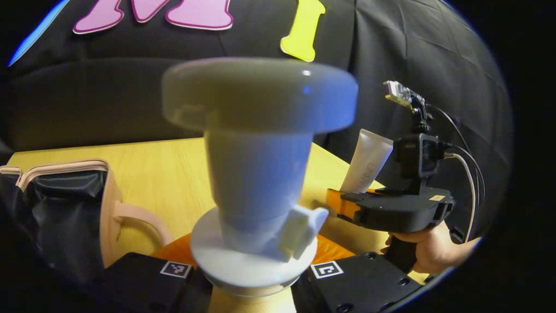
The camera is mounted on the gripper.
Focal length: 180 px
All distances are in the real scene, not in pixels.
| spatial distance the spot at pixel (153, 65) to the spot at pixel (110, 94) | 12.0cm |
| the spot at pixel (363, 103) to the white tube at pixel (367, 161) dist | 60.4cm |
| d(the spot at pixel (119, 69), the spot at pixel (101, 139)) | 19.6cm |
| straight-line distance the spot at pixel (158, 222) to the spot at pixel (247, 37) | 47.1cm |
